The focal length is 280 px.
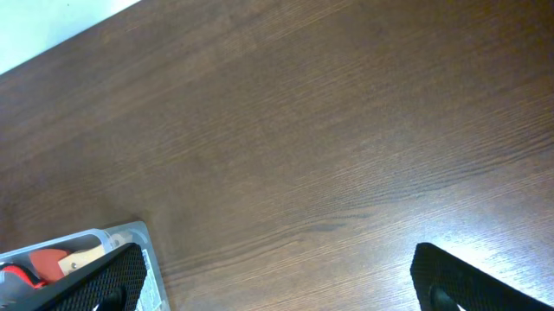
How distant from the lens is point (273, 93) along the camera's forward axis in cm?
40.0

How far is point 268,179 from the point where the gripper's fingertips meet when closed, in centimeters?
30.6

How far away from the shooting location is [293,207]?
1.296ft

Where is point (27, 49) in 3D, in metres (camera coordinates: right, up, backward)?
(-0.385, 0.163, -0.433)

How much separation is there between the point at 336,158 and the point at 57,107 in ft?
1.473

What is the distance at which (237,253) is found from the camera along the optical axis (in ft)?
1.334

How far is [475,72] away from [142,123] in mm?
473

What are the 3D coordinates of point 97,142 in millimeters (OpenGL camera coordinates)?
(-280, 19, -440)

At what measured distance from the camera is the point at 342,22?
38.6 cm

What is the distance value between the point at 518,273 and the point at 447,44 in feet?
1.011

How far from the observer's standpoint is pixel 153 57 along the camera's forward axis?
426mm

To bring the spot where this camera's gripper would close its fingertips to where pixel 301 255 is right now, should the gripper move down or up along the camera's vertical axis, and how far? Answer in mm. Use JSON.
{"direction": "down", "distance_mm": 107}

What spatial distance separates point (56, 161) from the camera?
451 mm

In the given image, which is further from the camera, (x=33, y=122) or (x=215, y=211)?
(x=33, y=122)

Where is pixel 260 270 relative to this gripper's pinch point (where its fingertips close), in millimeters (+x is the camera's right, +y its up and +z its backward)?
(-20, -133, -307)

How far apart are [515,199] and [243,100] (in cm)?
38.1

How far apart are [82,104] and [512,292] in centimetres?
53.6

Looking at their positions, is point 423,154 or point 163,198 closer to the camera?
point 423,154

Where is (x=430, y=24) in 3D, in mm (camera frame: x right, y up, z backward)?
(208, 173, -370)

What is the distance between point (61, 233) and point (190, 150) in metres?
0.261

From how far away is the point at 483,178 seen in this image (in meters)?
0.360

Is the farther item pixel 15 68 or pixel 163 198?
pixel 15 68

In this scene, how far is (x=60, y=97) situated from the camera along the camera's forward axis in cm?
45.0

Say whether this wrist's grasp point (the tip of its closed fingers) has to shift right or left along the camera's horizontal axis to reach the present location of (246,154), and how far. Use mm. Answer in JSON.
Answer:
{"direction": "left", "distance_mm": 40}

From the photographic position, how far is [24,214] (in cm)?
46.0
